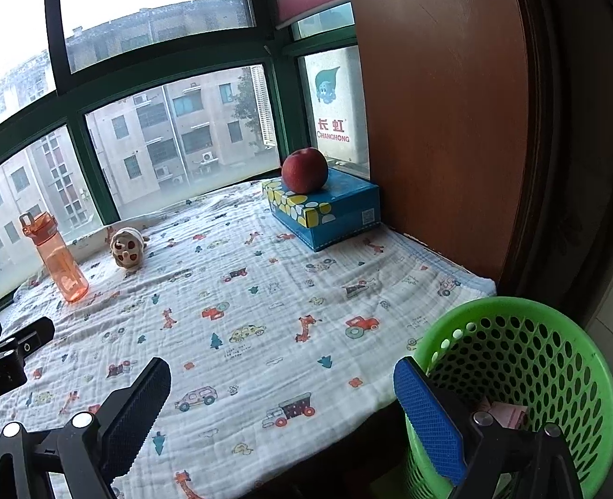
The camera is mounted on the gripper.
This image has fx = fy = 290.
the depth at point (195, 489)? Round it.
The distance between the lens and point (195, 489) is 18 cm.
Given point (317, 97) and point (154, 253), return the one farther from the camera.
Of the two, point (317, 97) and point (154, 253), the farther is point (317, 97).
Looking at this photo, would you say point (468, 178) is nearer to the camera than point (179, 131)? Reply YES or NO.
YES
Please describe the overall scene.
A surface beside green-framed windows is covered with a white cloth printed with vehicles, animals and trees, and it holds a bottle, a small spotted object and a box with a red fruit on top. A green perforated basket stands at the lower right near a brown panel, and parts of a robotic gripper are visible along the lower edge. Apartment buildings can be seen outside.
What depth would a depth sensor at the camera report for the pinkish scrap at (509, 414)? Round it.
The depth at the pinkish scrap at (509, 414) is 26 cm.
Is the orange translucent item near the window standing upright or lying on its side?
Standing upright
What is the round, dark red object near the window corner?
It appears to be an apple.
